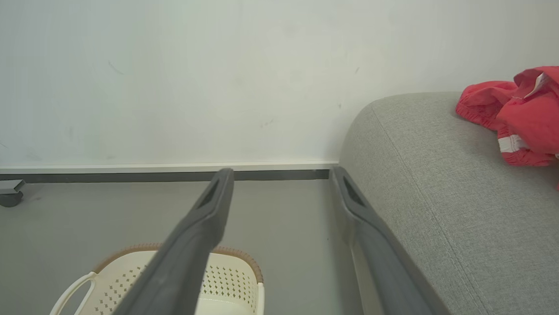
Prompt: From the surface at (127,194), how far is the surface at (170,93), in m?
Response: Approximately 0.359 m

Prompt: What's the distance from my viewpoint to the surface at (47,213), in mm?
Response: Approximately 697 mm

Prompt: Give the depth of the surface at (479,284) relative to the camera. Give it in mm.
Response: Approximately 193 mm

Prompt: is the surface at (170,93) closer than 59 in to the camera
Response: Yes

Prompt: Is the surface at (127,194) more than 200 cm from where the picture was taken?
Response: No

